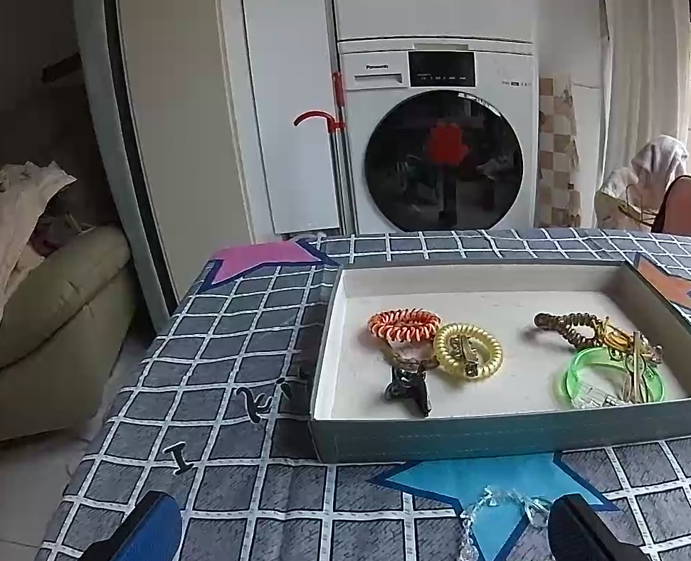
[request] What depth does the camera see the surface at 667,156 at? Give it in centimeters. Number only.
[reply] 86.1
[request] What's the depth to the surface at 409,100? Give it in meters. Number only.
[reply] 1.230
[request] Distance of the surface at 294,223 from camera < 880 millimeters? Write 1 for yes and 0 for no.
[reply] 0
